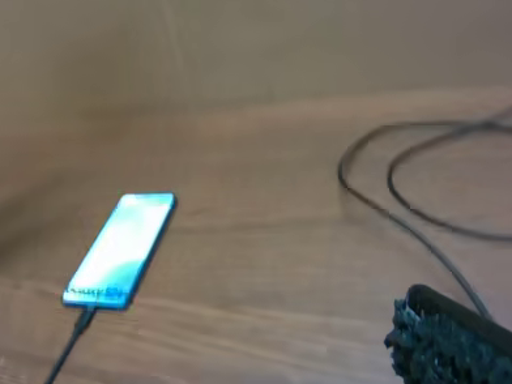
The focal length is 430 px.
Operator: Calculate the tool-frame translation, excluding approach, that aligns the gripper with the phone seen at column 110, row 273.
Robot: left: 89 millimetres and down: 217 millimetres
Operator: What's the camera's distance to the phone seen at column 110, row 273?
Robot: approx. 423 millimetres
